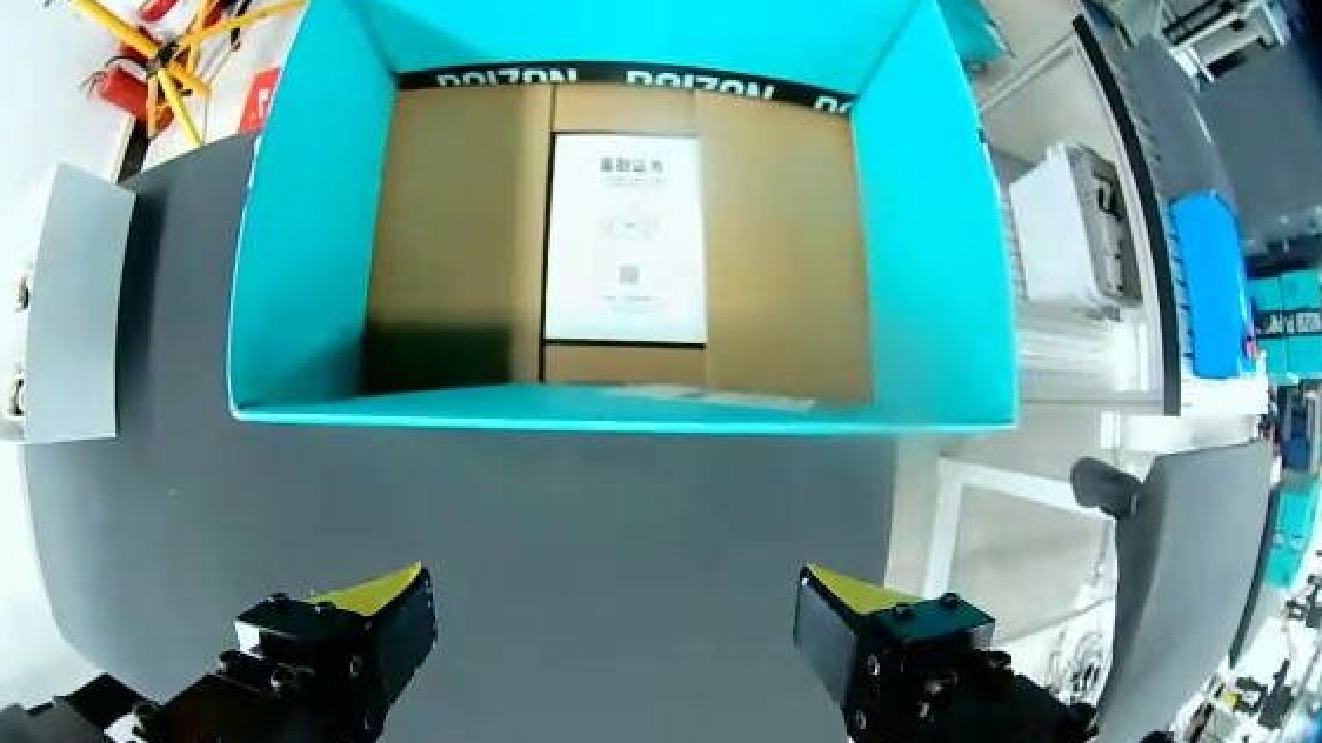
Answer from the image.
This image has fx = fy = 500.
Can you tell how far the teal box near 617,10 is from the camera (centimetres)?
25.6 cm
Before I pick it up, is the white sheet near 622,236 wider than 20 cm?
no
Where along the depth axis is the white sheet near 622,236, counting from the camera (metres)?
0.347 m
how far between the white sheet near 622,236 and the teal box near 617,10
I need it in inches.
6.6 in
